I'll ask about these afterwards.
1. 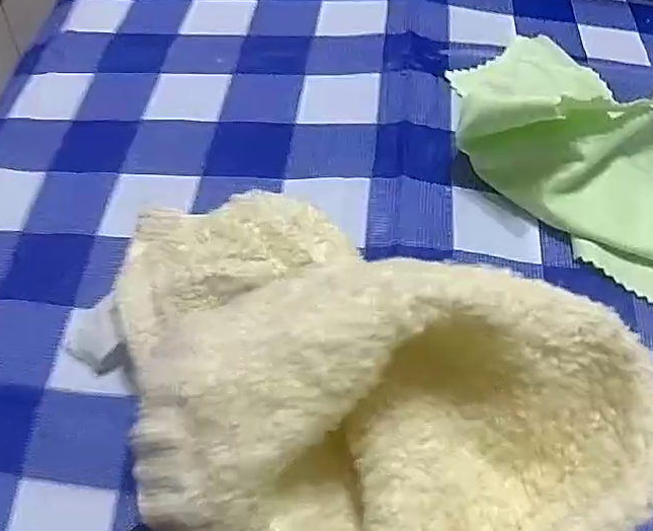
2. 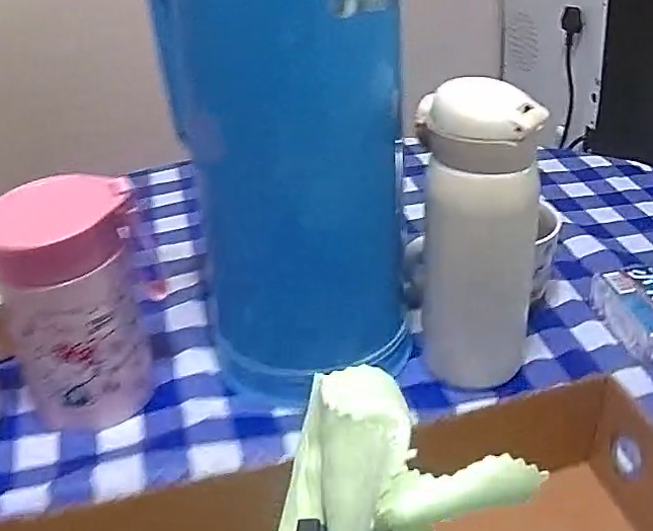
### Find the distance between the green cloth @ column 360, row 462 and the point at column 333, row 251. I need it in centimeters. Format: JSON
{"value_cm": 29.1}

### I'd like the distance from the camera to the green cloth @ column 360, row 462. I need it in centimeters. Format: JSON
{"value_cm": 13.5}

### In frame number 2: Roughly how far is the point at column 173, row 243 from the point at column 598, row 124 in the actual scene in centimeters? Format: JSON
{"value_cm": 57.3}

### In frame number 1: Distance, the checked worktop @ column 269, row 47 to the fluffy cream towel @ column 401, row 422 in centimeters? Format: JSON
{"value_cm": 20.8}

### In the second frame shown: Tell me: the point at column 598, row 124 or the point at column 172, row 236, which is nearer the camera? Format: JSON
{"value": "point at column 172, row 236"}

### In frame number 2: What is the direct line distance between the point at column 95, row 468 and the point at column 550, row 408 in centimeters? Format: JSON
{"value_cm": 25.8}

